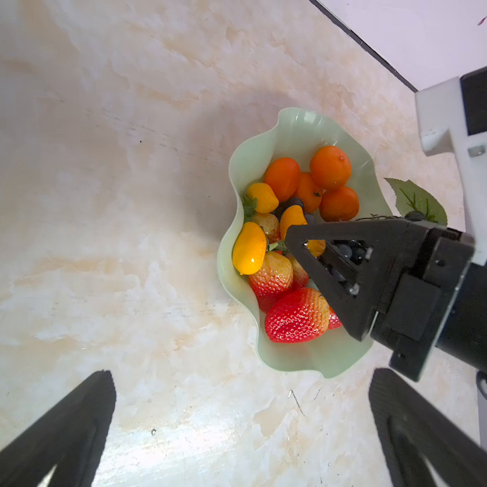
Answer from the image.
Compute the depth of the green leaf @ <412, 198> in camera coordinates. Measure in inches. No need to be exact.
11 inches

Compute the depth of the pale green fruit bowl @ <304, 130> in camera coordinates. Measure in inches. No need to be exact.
10 inches

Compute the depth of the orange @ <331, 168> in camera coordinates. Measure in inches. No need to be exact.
11 inches

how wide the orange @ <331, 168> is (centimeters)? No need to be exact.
4 centimeters

